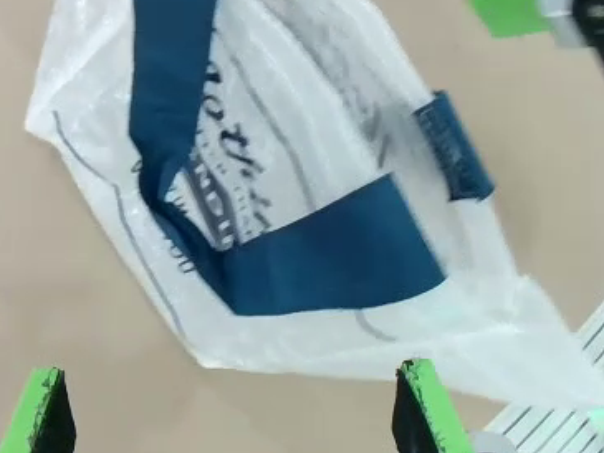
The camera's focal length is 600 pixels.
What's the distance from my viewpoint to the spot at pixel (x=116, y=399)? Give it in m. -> Depth: 0.423 m.
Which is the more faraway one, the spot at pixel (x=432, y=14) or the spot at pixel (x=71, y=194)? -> The spot at pixel (x=432, y=14) lies farther out.
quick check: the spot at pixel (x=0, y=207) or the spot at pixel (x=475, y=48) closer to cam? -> The spot at pixel (x=0, y=207) is closer.
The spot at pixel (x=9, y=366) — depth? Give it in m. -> Roughly 0.403 m.
